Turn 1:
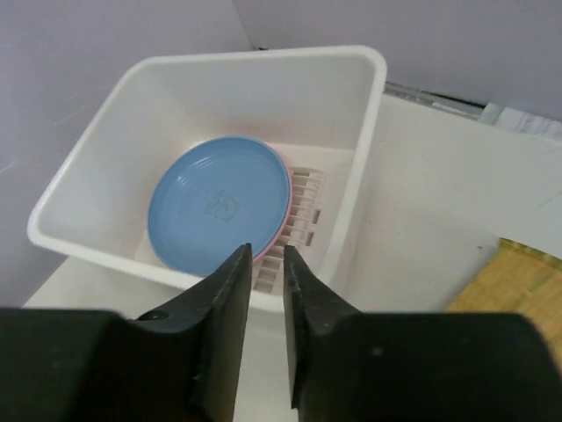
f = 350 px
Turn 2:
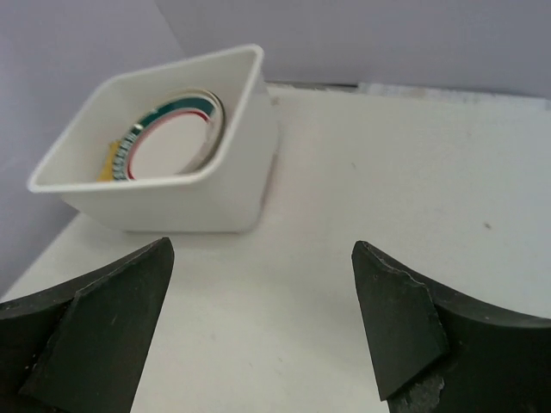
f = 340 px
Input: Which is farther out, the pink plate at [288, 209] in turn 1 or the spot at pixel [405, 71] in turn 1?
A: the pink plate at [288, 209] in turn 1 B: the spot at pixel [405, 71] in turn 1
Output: B
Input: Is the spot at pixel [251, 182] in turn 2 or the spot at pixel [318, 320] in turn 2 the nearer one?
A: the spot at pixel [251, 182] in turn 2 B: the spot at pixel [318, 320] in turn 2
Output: B
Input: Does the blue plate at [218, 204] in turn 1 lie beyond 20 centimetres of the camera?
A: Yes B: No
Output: A
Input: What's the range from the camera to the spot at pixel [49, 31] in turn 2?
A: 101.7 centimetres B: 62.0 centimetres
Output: B
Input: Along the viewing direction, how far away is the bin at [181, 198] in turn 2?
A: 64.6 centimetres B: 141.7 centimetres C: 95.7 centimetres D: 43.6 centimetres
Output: D
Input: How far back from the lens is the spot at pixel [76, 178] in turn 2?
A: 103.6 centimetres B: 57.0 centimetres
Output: B
